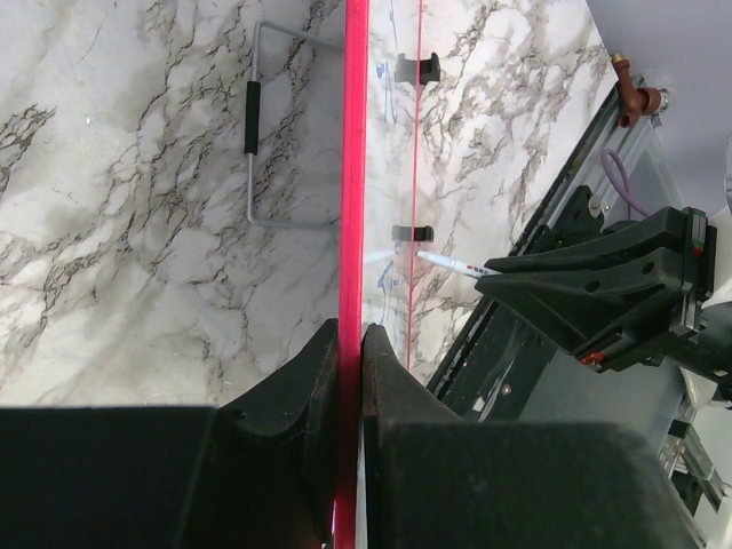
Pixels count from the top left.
### I want to know how far the spot at pixel 251,191 is from the camera. Roughly is fine. Say it as you would aloud.
thirty-four centimetres

### Judging by depth only, is the spot at pixel 246,138 nearer to the viewer than the spot at pixel 98,273? Yes or no?
no

### how far away is the spot at pixel 165,313 from the camera in this shot
Roughly is fine. Say it as you would aloud.
thirty-one centimetres

### Work out how far the spot at pixel 490,54 is from the camera's viewpoint. Roughly is fine. Say it as you would aloud.
forty-seven centimetres

